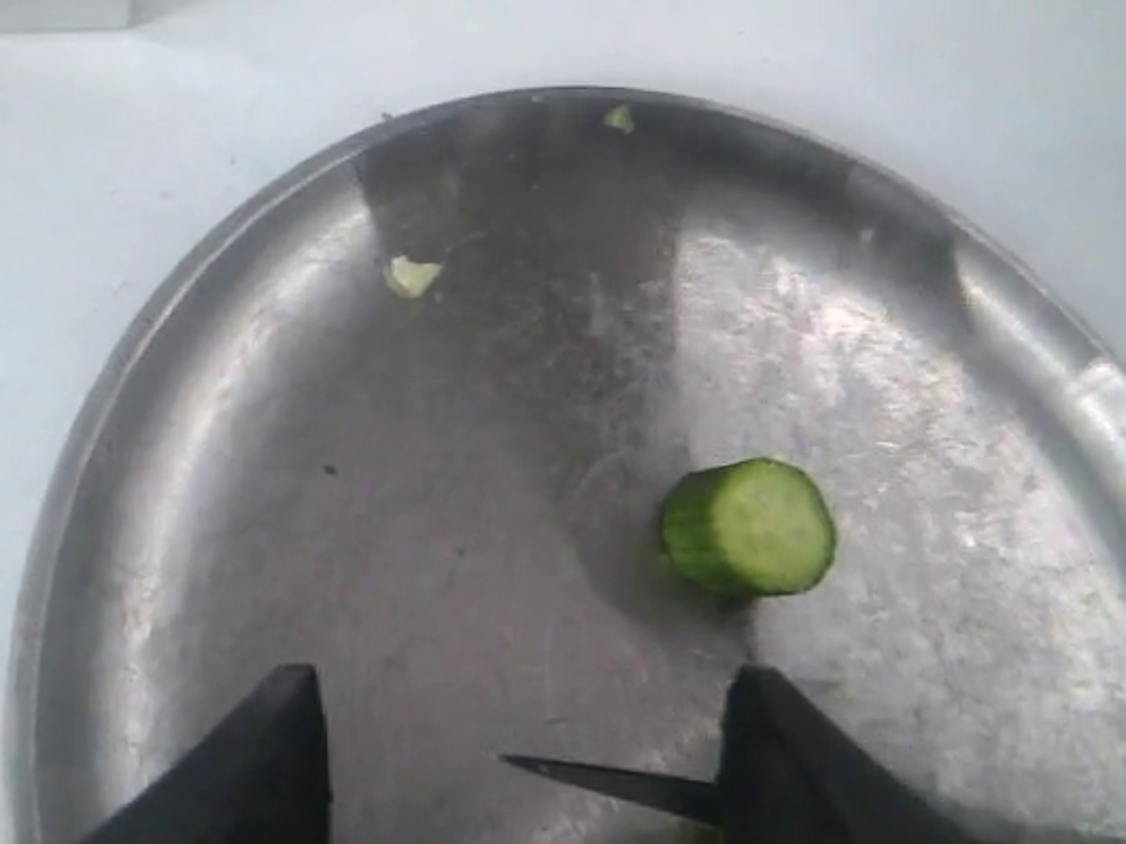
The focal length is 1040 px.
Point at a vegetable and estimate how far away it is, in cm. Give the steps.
Location: (746, 526)
Edges: (661, 528), (833, 528)
Size in pixels = 833 - 661 = 172 px
Actual size ≈ 3.4 cm
Distance from the camera = focal length · actual size / size in pixels = 1040 · 3.4 / 172 = 20.6 cm
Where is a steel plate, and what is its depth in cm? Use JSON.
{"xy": [360, 479], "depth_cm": 19.2}
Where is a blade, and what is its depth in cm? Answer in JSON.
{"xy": [685, 798], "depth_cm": 18.9}
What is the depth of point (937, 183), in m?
0.287
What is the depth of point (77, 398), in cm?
18.0
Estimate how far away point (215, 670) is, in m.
0.170
